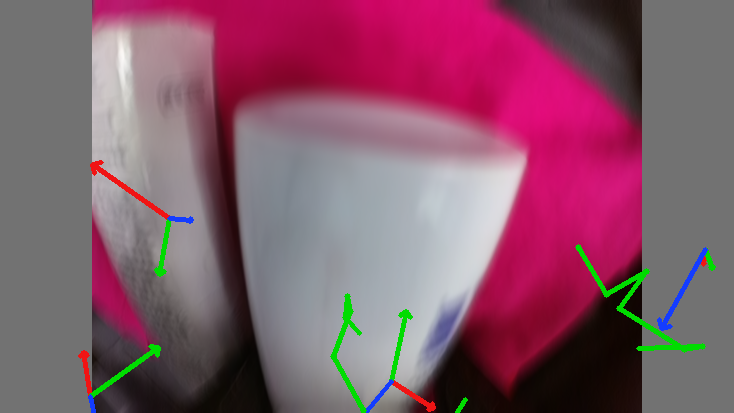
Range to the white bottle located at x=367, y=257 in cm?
3.9 cm
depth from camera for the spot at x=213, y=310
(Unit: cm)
6.5 cm
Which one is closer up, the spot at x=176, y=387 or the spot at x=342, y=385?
The spot at x=342, y=385
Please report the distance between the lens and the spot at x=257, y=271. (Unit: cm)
4.7 cm
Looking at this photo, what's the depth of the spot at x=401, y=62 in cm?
5.4 cm
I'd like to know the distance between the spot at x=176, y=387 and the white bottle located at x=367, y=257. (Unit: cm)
24.6 cm
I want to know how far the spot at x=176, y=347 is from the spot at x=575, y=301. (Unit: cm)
11.1 cm
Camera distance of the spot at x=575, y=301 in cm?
6.1 cm
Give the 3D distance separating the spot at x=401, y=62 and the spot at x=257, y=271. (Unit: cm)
4.8 cm
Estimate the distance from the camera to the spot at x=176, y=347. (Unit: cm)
6.5 cm
